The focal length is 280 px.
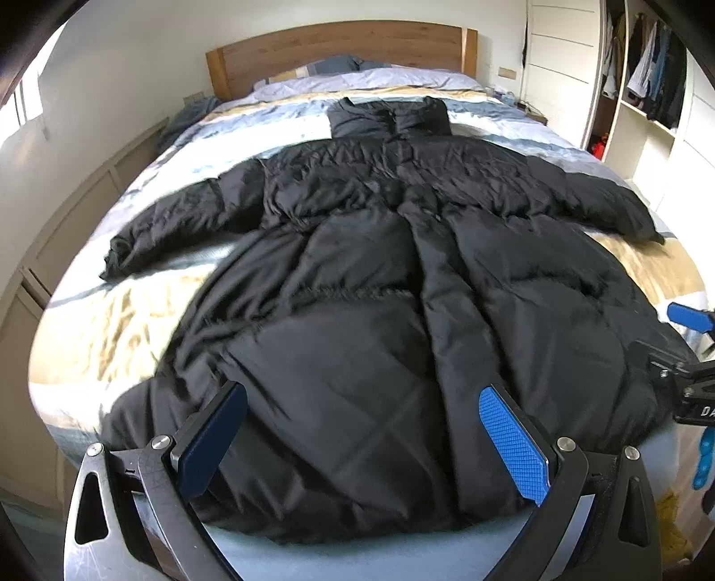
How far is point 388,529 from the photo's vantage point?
4.22 inches

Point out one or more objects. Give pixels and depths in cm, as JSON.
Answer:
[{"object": "bed", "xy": [134, 322], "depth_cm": 29.2}]

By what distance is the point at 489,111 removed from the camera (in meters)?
0.892

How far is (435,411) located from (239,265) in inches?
9.18

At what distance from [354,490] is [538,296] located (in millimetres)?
198

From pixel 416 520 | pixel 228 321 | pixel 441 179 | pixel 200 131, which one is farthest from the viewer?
pixel 200 131

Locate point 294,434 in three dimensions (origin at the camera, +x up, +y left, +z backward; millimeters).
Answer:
(-73, 38, -138)

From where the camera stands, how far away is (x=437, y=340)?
0.573 feet

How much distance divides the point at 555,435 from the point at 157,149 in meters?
2.178

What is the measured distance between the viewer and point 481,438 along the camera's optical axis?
0.124m

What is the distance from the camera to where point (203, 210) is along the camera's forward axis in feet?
1.143

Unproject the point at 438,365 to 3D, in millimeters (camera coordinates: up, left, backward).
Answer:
(-38, -47, -162)

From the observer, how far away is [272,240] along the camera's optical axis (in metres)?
0.289

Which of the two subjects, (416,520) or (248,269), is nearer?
(416,520)

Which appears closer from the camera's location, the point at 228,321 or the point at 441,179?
the point at 228,321

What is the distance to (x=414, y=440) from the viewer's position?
0.130 metres

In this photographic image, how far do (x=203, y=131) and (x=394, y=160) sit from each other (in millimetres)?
1026

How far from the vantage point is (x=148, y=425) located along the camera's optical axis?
0.409 ft
